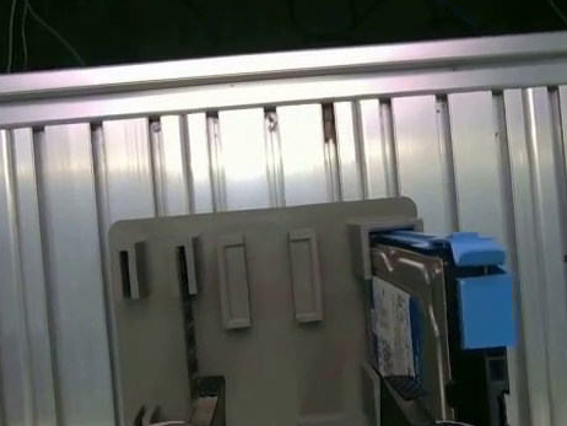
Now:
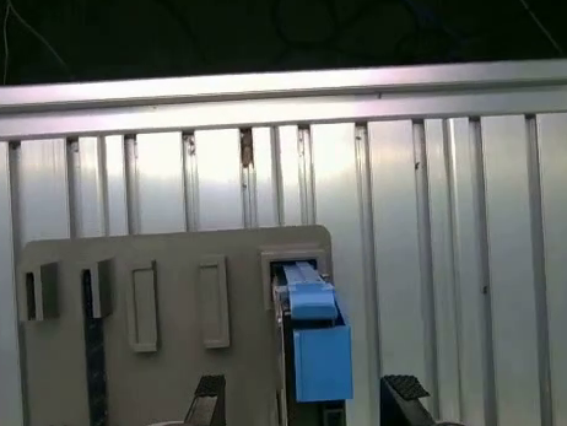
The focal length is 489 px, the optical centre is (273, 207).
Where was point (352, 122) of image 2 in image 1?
[433, 94]
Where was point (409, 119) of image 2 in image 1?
[489, 90]
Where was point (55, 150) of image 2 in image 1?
[138, 130]
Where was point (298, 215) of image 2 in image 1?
[383, 189]
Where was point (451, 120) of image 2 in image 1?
[529, 90]
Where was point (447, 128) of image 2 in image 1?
[526, 98]
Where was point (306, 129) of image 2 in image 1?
[386, 103]
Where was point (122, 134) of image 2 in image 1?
[204, 112]
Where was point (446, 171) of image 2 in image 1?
[526, 141]
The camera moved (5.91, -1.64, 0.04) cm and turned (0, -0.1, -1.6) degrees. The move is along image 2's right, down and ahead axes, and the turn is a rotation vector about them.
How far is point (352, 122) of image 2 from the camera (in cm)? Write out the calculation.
In image 1: (433, 94)
Lens distortion: small
Corrected for the turn = (433, 94) rotated by (0, 0.1, 1.6) degrees = (437, 98)
Disparity in x = 437 - 352 = 85 px
Pixels from centre = 437 - 273 = 164 px
Depth = (focal length * move right - pixels from centre * move ahead) / disparity = (489 * 5.91 - 164 * 0.04) / 85 = (2889.99 - 6.56) / 85 = 2883.43 / 85 = 33.9 cm
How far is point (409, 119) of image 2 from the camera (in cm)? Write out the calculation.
In image 1: (489, 90)
Lens distortion: small
Corrected for the turn = (489, 90) rotated by (0, 0.1, 1.6) degrees = (493, 96)
Disparity in x = 493 - 409 = 84 px
Pixels from centre = 493 - 273 = 220 px
Depth = (focal length * move right - pixels from centre * move ahead) / disparity = (489 * 5.91 - 220 * 0.04) / 84 = (2889.99 - 8.8) / 84 = 2881.19 / 84 = 34.3 cm
